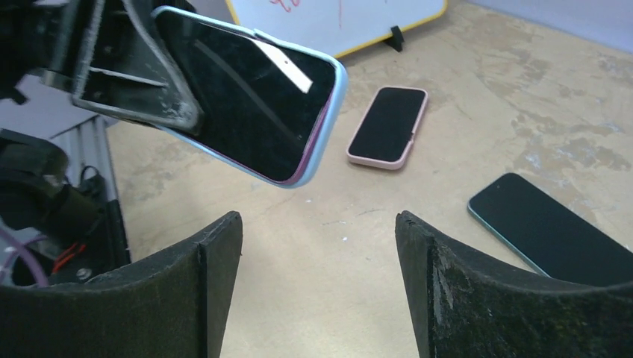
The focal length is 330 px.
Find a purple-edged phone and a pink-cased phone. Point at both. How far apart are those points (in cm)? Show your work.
Purple-edged phone: at (269, 85), depth ≈ 17.9 cm
Pink-cased phone: at (394, 164), depth ≈ 39.0 cm
Difference in the image plane ≈ 12.0 cm
Depth difference = 39.0 - 17.9 = 21.1 cm
Straight-line distance = sqrt(difference in the image plane^2 + depth difference^2) = sqrt(12.0^2 + 21.1^2) = 24.3 cm
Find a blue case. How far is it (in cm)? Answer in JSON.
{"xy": [339, 89], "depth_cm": 16.6}
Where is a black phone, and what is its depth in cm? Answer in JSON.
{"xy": [568, 250], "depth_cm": 29.2}
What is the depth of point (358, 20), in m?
0.54
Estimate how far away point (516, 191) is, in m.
0.34
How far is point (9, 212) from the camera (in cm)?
34.5
